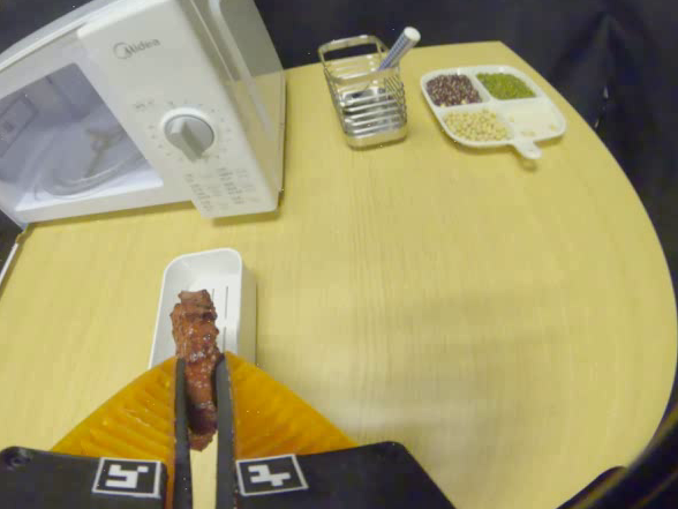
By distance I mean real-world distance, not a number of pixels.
What's the as-the-crow-flies distance from the spot at (x=347, y=23) to the spot at (x=337, y=371)? Tell me briefly. Around 62.6 cm.
The spot at (x=442, y=226) and the spot at (x=78, y=234): which of them is farther from the lens? Tell me briefly. the spot at (x=78, y=234)
Estimate depth: the spot at (x=156, y=135). Tell me briefly. It's about 25.4 cm away.
Give me the direct distance from the spot at (x=424, y=80) to the spot at (x=442, y=226). Tell me briefly. Straight line: 25.6 cm.
Camera distance of the spot at (x=337, y=371)? Tell me briefly. Roughly 27.4 cm from the viewpoint.
